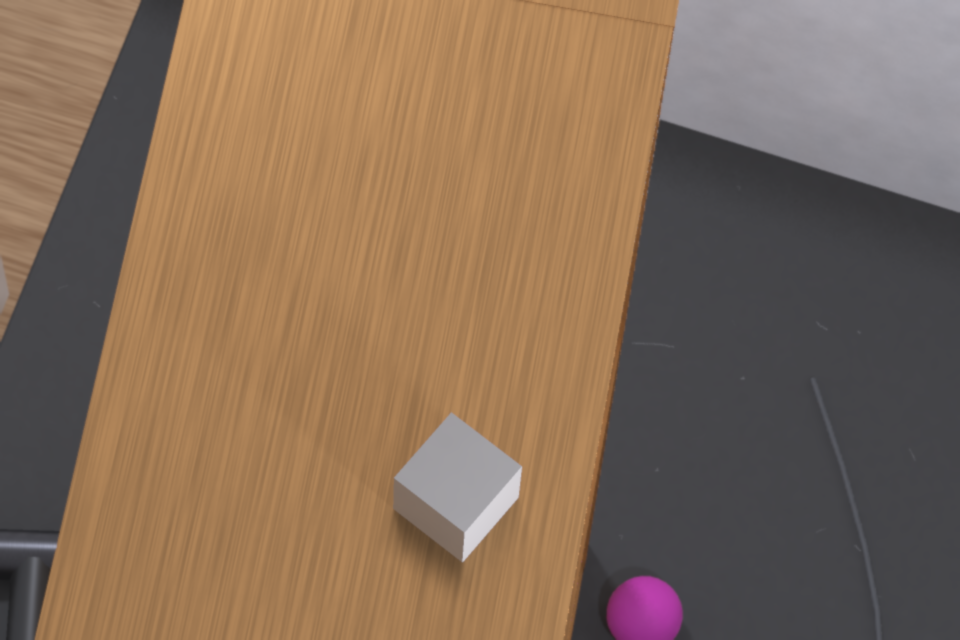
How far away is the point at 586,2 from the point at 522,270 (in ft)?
0.37

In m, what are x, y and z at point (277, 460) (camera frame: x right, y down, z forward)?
(-0.073, 0.051, 1.417)

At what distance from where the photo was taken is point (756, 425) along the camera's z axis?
2118mm

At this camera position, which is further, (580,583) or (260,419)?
(580,583)

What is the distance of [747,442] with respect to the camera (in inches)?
83.24

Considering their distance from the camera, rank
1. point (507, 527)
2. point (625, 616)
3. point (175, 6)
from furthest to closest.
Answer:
point (175, 6) > point (625, 616) > point (507, 527)

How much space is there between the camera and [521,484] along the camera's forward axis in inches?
55.74

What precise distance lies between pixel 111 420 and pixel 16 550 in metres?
0.65

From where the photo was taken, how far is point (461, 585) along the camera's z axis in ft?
4.59

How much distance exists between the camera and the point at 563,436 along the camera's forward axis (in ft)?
4.67

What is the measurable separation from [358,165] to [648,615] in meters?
0.62

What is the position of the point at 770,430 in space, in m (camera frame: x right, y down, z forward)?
(0.157, 0.060, 2.117)

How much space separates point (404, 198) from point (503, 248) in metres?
0.04

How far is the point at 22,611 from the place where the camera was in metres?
2.04

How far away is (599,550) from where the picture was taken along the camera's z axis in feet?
6.85

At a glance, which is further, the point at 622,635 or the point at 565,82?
the point at 622,635

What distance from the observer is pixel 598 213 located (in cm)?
145.8
